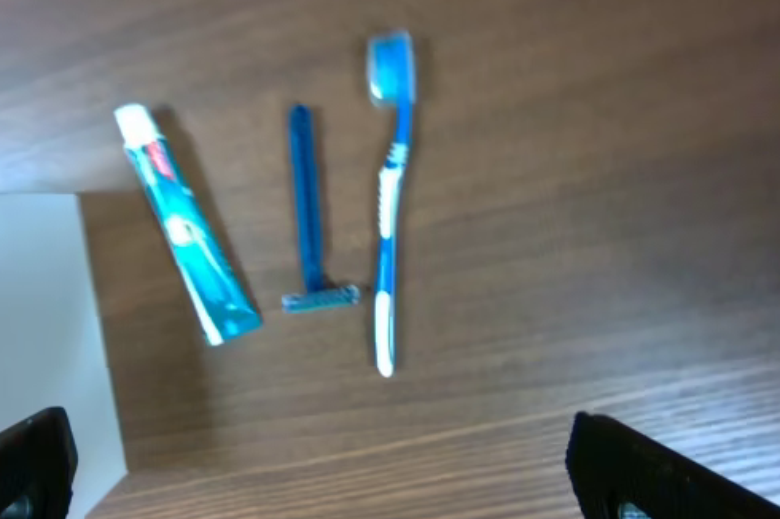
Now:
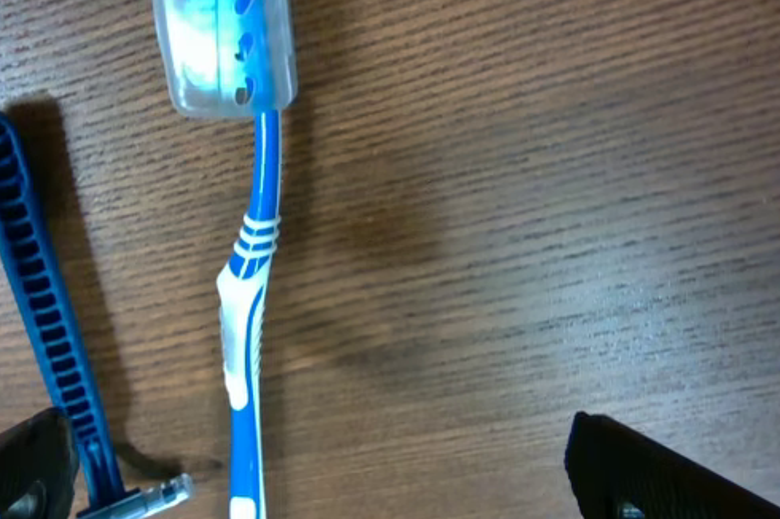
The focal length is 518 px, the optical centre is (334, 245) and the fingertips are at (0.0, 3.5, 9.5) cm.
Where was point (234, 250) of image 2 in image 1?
[387, 159]
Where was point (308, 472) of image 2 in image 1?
[415, 292]
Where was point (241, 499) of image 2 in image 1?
[382, 292]
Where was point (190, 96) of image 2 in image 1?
[377, 89]
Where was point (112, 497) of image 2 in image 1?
[318, 294]
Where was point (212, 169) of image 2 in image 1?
[379, 134]
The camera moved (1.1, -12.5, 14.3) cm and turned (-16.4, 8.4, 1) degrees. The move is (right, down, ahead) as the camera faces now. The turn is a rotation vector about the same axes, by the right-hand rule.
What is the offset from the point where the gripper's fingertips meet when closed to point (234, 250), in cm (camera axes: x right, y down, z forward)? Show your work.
Same point in image 1: (387, 159)
Lens distortion: small
Corrected for the turn = (387, 159) rotated by (16.4, -8.4, -1) degrees = (309, -6)
Disparity in y = -6 - 250 = -256 px
Pixels from centre = -6 - 245 = -251 px
Depth = (focal length * move down - pixels from centre * move ahead) / disparity = (518 * (-12.5) - (-251) * 14.3) / (-256) = (-6475 - (-3589.3)) / (-256) = -2885.7 / (-256) = 11.3 cm
Right of the camera = (x - centre x) * depth / focal length = (234 - 334) * 11.3 / 518 = -2.2 cm
Down from the camera = (y - centre y) * depth / focal length = (250 - 245) * 11.3 / 518 = 0.1 cm
Offset = (right, down, depth) - fingertips = (-2.2, 0.1, 11.3) - (0.0, 3.5, 9.5) = (-2.2, -3.4, 1.8) cm
Between the fingers? no
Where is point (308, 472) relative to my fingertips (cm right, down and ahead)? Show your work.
Same point in image 1: (415, 292)
Lens distortion: small
Corrected for the turn = (415, 292) rotated by (16.4, -8.4, -1) degrees = (338, 142)
Disparity in y = 142 - 472 = -330 px
Pixels from centre = 142 - 245 = -103 px
Depth = (focal length * move down - pixels from centre * move ahead) / disparity = (518 * (-12.5) - (-103) * 14.3) / (-330) = (-6475 - (-1472.9)) / (-330) = -5002.1 / (-330) = 15.2 cm
Right of the camera = (x - centre x) * depth / focal length = (308 - 334) * 15.2 / 518 = -0.8 cm
Down from the camera = (y - centre y) * depth / focal length = (472 - 245) * 15.2 / 518 = 6.7 cm
Offset = (right, down, depth) - fingertips = (-0.8, 6.7, 15.2) - (0.0, 3.5, 9.5) = (-0.8, 3.2, 5.7) cm
Between the fingers? no
